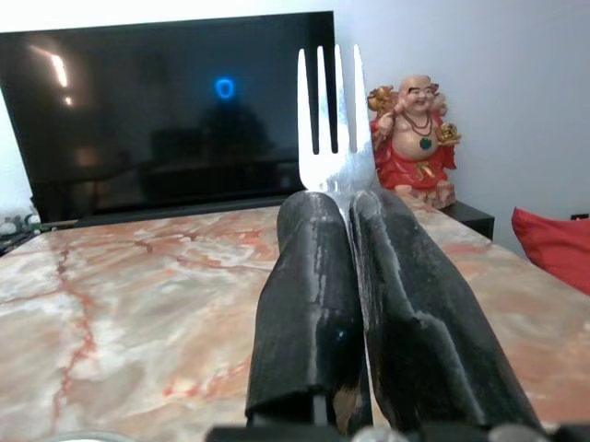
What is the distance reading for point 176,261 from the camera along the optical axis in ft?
2.100

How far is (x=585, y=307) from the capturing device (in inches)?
16.18

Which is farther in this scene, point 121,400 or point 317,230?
point 121,400

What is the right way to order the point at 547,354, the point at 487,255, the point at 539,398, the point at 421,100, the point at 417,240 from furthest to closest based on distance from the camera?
1. the point at 421,100
2. the point at 487,255
3. the point at 547,354
4. the point at 539,398
5. the point at 417,240

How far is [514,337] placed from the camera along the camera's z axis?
37.0cm

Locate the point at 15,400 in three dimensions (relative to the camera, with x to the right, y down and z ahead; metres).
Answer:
(-0.258, 0.172, 0.345)

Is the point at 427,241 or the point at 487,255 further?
the point at 487,255

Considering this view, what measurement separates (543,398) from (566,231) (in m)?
0.667

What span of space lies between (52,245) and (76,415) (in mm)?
598

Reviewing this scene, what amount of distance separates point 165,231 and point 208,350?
18.95 inches

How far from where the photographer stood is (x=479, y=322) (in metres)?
0.066

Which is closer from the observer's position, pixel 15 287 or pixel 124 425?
pixel 124 425

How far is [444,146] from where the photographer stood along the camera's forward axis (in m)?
1.350

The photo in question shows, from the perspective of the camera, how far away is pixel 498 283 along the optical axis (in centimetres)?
47.5

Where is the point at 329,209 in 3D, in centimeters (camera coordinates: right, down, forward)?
(0.8, -0.1, 8.4)

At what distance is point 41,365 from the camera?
392 millimetres

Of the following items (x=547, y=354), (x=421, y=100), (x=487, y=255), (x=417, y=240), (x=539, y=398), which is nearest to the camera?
(x=417, y=240)

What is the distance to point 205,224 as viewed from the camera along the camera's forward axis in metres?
0.846

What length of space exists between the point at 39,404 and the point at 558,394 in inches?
17.59

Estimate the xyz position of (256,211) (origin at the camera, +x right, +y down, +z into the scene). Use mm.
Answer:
(-90, -10, 908)

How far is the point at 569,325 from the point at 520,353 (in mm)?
81

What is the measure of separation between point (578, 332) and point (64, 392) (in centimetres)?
50.4

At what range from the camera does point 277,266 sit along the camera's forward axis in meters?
0.072
